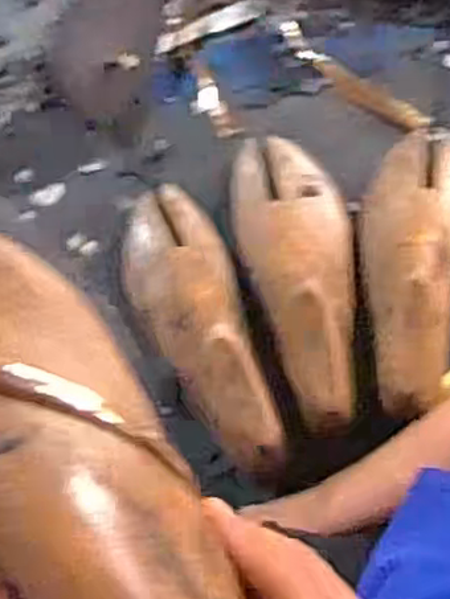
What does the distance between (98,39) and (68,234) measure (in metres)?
0.158

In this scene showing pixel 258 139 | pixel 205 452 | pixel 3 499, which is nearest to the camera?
pixel 3 499

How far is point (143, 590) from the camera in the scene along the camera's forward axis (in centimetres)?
23.1

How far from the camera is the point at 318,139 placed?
68.9 centimetres

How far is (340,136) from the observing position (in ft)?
2.260

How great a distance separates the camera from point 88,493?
23.6 cm

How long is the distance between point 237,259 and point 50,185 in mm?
175

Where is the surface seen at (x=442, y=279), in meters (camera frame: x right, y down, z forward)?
(0.161, -0.013, 0.616)

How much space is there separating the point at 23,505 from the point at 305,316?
38.3 centimetres

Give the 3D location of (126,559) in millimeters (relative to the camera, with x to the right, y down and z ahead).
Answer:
(-29, 76, 233)

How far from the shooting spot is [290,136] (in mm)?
690

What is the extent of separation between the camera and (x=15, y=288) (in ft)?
0.814

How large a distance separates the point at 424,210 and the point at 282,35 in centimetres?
20.8

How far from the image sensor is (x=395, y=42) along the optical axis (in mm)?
710

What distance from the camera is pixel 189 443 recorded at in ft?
2.054

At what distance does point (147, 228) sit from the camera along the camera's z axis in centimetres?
68.1

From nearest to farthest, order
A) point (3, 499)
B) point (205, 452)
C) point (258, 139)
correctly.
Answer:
point (3, 499) < point (205, 452) < point (258, 139)

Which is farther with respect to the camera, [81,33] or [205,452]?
[81,33]

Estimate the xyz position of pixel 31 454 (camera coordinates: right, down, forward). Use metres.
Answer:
(-0.056, 0.045, 0.235)

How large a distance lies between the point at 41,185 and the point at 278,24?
244 millimetres

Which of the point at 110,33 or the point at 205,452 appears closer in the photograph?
the point at 205,452

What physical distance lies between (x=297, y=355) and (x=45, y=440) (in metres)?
0.376
